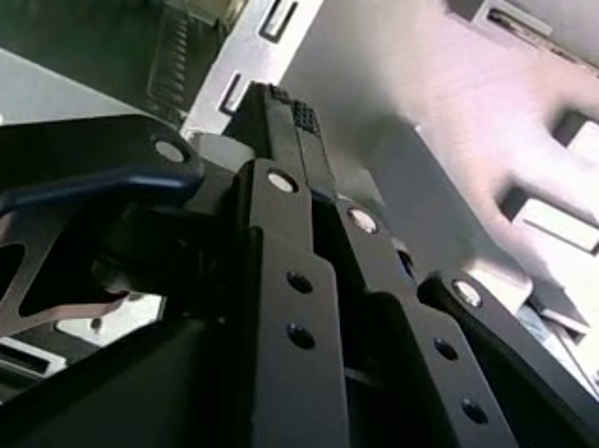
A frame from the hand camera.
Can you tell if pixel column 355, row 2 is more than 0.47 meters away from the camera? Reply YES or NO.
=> NO
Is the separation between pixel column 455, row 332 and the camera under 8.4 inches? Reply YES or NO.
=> YES
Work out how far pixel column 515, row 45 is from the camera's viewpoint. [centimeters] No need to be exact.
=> Around 36 centimeters
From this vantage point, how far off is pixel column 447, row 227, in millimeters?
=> Around 281 millimeters
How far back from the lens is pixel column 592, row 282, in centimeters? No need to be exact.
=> Around 44 centimeters
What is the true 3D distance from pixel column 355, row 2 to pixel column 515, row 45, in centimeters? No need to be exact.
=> Around 8 centimeters
